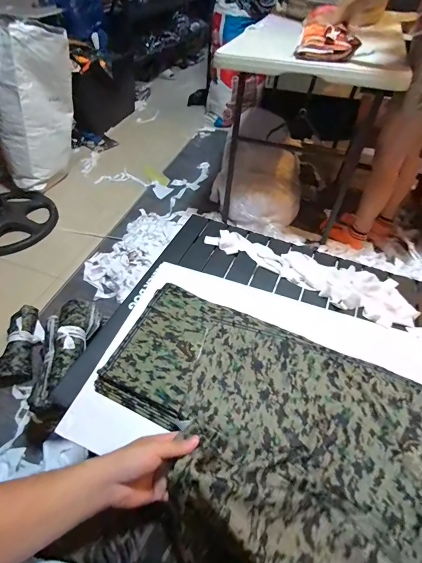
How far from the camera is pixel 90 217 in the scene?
1860 mm

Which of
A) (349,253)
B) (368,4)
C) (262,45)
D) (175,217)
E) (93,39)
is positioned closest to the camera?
(368,4)

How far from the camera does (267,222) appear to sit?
1.523 meters

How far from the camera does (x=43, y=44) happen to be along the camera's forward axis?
1414 millimetres

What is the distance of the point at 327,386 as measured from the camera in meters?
0.618

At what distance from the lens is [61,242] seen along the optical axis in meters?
1.545

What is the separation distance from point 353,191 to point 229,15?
1.471m

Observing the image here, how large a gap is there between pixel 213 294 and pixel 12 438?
0.754 m

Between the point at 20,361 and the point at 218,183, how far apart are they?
4.246ft

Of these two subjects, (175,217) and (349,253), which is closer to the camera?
(349,253)

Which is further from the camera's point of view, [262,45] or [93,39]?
[93,39]

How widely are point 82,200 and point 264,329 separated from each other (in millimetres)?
1626

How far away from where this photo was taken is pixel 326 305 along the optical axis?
2.515ft

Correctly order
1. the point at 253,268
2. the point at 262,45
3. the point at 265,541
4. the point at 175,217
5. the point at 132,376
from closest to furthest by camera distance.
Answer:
1. the point at 265,541
2. the point at 132,376
3. the point at 253,268
4. the point at 262,45
5. the point at 175,217

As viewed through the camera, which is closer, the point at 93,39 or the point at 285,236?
the point at 285,236

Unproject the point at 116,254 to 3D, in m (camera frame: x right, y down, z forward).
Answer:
(-0.438, -0.125, 1.478)

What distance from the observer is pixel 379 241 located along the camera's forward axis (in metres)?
1.621

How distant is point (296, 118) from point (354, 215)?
1.092m

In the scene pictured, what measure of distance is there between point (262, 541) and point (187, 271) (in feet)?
1.685

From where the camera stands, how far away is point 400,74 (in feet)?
3.308

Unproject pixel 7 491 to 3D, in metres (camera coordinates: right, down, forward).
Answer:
(-0.242, 0.248, 0.389)

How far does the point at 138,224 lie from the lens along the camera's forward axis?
1.645 meters

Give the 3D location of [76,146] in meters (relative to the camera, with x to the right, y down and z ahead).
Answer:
(-1.015, -1.024, 2.363)
